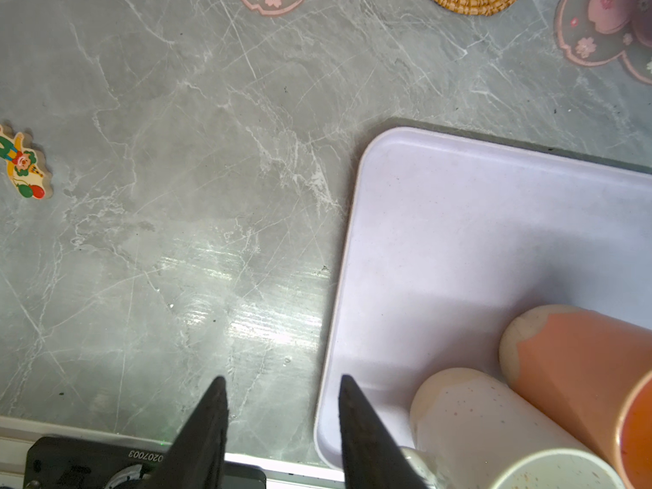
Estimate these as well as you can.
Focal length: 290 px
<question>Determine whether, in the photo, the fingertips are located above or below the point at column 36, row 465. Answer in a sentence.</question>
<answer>In the photo, the fingertips are above the point at column 36, row 465.</answer>
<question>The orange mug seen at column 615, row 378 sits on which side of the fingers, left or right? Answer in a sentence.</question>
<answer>To bring the tool in line with the orange mug seen at column 615, row 378, nudge it right.</answer>
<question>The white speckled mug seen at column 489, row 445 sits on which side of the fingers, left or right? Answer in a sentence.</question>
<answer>To bring the tool in line with the white speckled mug seen at column 489, row 445, nudge it right.</answer>
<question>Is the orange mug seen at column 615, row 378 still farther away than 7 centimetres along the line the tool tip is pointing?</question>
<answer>no</answer>
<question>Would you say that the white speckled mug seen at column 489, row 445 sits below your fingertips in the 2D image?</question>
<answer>Yes.</answer>
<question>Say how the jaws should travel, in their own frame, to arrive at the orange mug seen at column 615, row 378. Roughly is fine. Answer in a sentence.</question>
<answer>In the end effector's own frame, reaching the orange mug seen at column 615, row 378 takes a move of 19 centimetres right, 6 centimetres down and 5 centimetres forward.</answer>
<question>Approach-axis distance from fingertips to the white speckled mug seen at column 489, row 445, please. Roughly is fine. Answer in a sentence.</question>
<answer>Depth-wise, along the approach, the white speckled mug seen at column 489, row 445 lies in front of the fingers by 4 centimetres.</answer>
